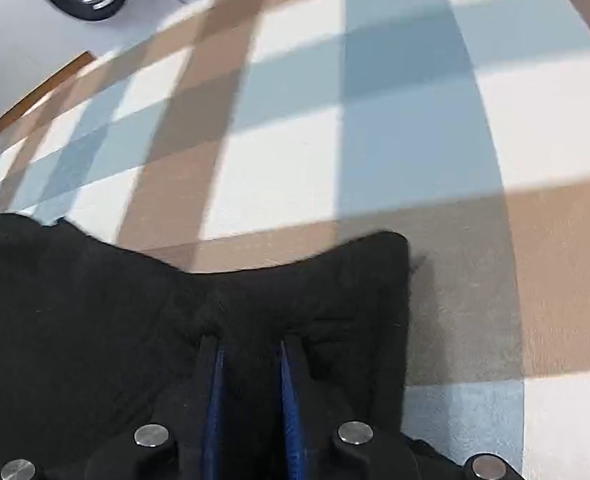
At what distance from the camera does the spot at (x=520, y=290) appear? About 124 millimetres from the camera.
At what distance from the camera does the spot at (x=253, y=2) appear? About 316 millimetres from the camera.
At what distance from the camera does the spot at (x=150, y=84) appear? About 319 millimetres from the camera.
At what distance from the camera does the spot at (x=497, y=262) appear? About 133 millimetres from the camera.
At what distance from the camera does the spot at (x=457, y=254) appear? About 141 millimetres from the camera.
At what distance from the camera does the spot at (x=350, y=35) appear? About 231 millimetres from the camera.
